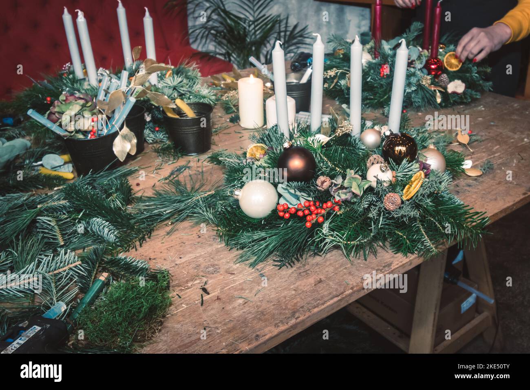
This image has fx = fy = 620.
Does the brown glass bauble at (298, 164) have a width larger than 0.046m? Answer yes or no. -> yes
For a 0.2m opening, is the white matte bauble at (257, 198) narrow enough? Answer yes or no. -> yes
Which would the camera see as farther away: the white matte bauble at (257, 198) or the black metal bucket at (92, 153)? -> black metal bucket
